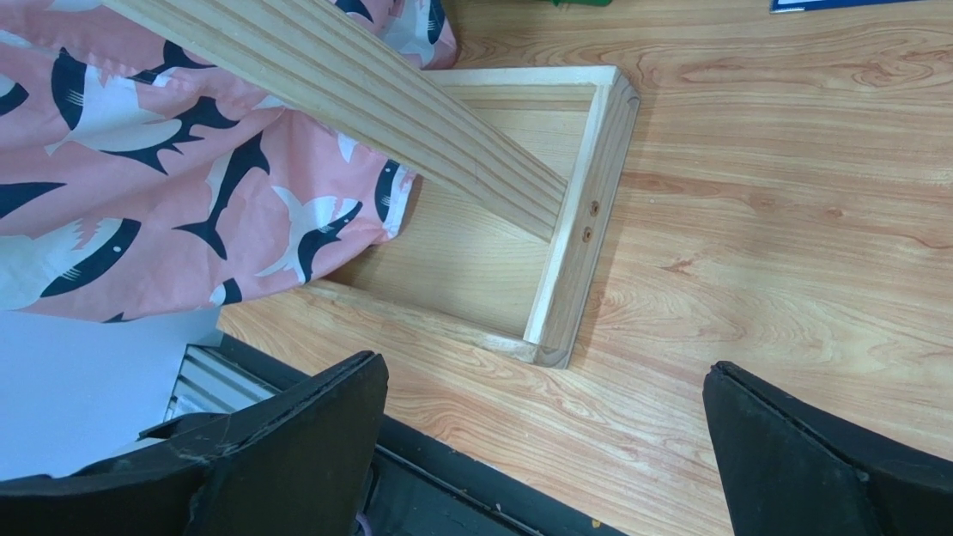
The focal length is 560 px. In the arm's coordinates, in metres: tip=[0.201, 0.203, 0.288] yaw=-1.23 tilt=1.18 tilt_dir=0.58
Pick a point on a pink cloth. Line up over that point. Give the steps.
Pink cloth: at (189, 198)
Spot straight below the gripper: (745, 410)
Error right in the image ≈ -0.381 m
Error up in the image ≈ 0.172 m
Image right, in the arm's axes = (cos(yaw), sin(yaw)) = (cos(-1.23), sin(-1.23)) = (0.334, -0.942)
Image up, in the arm's axes = (-sin(yaw), cos(yaw)) = (0.942, 0.334)
Move = error right · image right + error up · image up = -0.381 · (0.334, -0.942) + 0.172 · (0.942, 0.334) = (0.035, 0.416) m
New position = tip + move = (0.201, 0.203) + (0.035, 0.416) = (0.236, 0.619) m
Length of the move = √(0.035² + 0.416²) = 0.417 m
Lined up before the move (within 0.02 m)? 0.417 ≥ 0.02, so no
